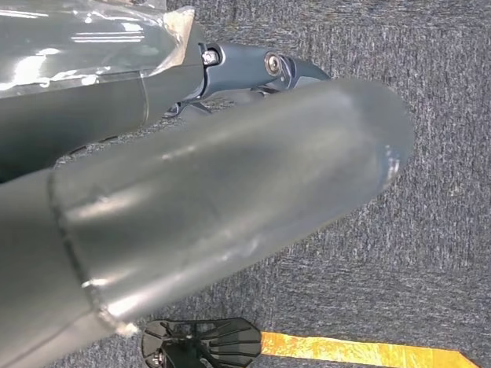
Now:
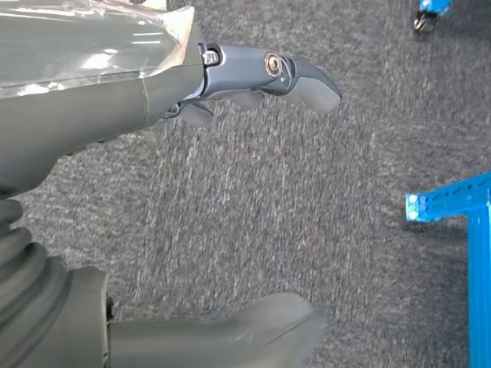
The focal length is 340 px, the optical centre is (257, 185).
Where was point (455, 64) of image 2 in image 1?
out of view
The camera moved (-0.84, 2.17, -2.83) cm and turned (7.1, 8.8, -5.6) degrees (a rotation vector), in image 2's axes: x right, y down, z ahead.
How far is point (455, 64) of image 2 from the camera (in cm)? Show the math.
Same point in image 1: out of view, so can't triangulate
Depth: about 83.1 cm
